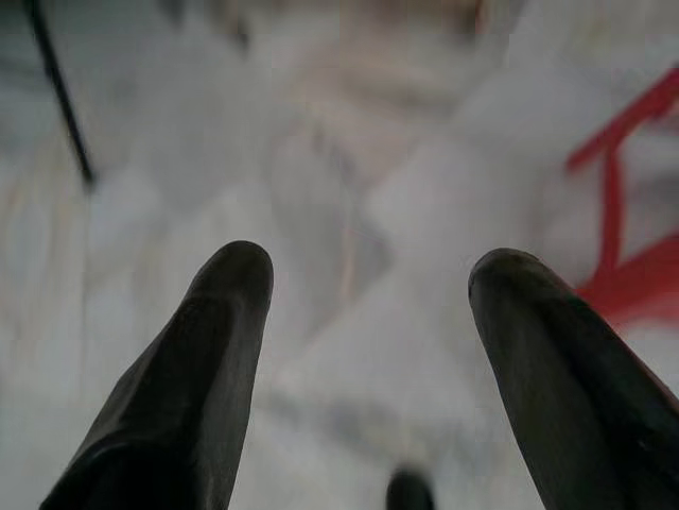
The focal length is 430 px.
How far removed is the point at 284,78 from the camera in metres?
0.88

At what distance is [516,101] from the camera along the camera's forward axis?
839 mm

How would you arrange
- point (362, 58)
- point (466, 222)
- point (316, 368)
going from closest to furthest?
point (316, 368)
point (466, 222)
point (362, 58)

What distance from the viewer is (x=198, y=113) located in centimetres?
87.2

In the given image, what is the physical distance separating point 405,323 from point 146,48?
0.80 m

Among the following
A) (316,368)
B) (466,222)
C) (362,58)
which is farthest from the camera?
(362,58)

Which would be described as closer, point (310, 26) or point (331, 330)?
point (331, 330)

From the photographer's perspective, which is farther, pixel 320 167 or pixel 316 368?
pixel 320 167

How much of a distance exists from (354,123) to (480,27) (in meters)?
0.32

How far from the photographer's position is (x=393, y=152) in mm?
825

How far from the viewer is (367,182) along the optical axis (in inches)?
32.00

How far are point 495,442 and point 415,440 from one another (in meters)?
0.12

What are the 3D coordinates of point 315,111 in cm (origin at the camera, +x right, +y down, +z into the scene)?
(-5.5, -28.2, 85.4)

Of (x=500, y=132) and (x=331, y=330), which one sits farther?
(x=500, y=132)

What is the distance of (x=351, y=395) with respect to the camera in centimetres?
67.6

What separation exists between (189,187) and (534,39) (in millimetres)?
751

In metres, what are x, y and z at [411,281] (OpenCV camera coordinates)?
(0.118, 0.048, 0.750)

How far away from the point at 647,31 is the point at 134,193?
106.8 cm

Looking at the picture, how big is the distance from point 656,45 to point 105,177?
1120 millimetres

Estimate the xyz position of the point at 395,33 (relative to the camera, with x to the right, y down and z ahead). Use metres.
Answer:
(0.108, -0.456, 0.892)

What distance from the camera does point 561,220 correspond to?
790mm

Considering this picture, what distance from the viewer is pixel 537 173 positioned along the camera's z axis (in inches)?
31.82

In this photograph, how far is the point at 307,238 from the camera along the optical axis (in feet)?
2.58
